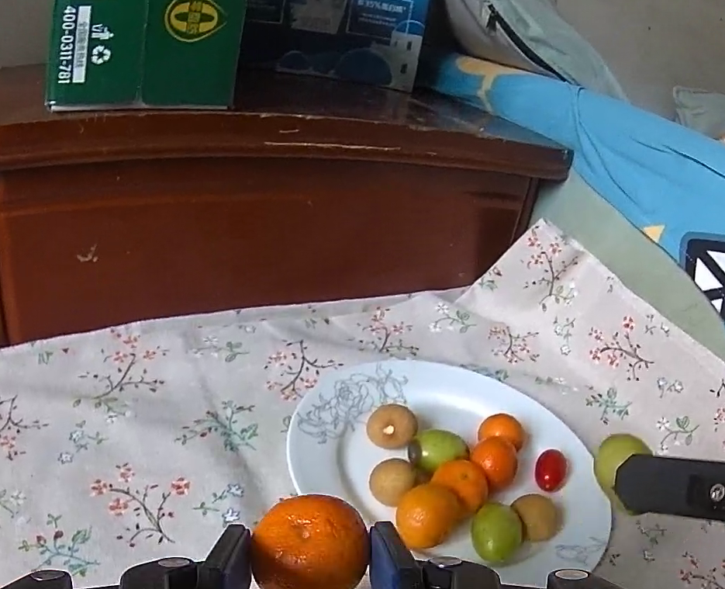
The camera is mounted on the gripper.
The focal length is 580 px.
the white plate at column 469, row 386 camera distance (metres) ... 0.41
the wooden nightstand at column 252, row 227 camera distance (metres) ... 0.41
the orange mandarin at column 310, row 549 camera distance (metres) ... 0.13
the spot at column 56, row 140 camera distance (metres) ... 0.30
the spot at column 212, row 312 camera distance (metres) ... 0.43
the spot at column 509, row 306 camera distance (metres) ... 0.52
